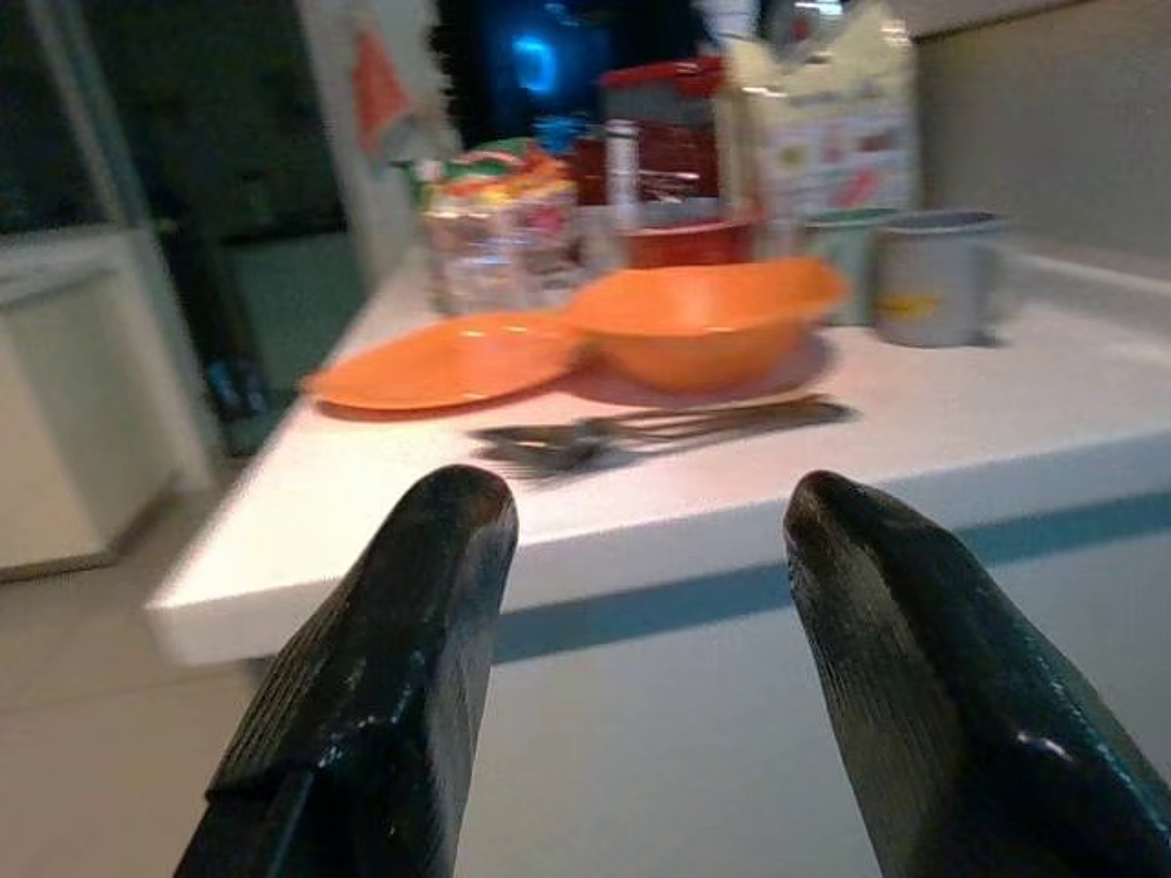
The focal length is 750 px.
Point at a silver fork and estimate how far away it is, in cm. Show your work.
Pixel: (538, 452)
Endpoints: (488, 457), (848, 415)
Span in the image = sqrt((848 - 488)**2 + (457 - 415)**2) = 362 px
True span ~ 20.2 cm
Distance = focal length * true span / span in the image = 750 * 20.2 / 362 = 41.9 cm
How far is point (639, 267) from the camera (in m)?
0.618
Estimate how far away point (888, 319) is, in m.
0.513
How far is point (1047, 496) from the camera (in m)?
0.356
